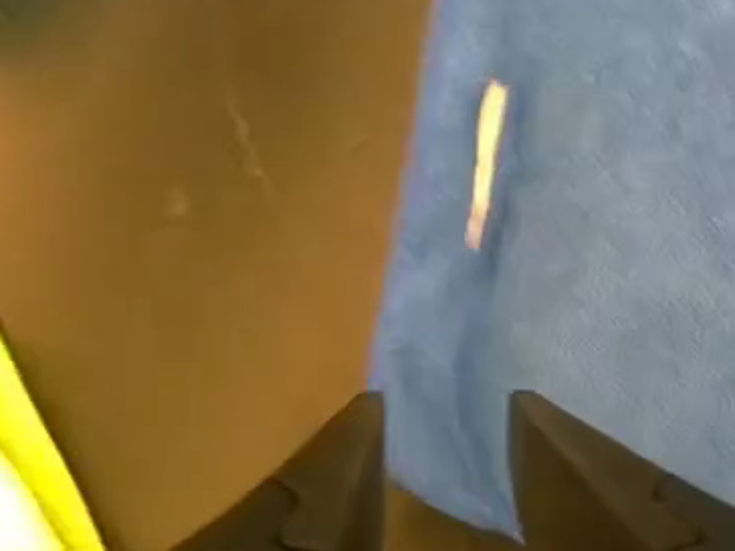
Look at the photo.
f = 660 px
**Question:** 8 cm — is the surface at (237, 210) closer than that to the camera? Answer in JSON.
**Answer:** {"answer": false}

**Question:** how far is the surface at (134, 354) from the surface at (75, 321) in real life
[cm] Answer in JSON.
**Answer:** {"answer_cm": 2.0}

**Question:** How far is the surface at (447, 63) from me, looking through this camera, in cm? Answer in JSON.
**Answer:** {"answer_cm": 15.2}

**Question:** Depth reading at the surface at (108, 334), in cm? Answer in JSON.
**Answer:** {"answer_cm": 17.1}

**Question:** What's the range from the camera to the surface at (134, 354), in cm? Answer in JSON.
**Answer:** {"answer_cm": 16.8}

**Question:** Depth estimate for the surface at (376, 73), please. [cm] Answer in JSON.
**Answer:** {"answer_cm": 16.0}

**Question:** how far away is the surface at (108, 334) from the surface at (376, 73)
[cm] Answer in JSON.
**Answer:** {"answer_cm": 9.5}

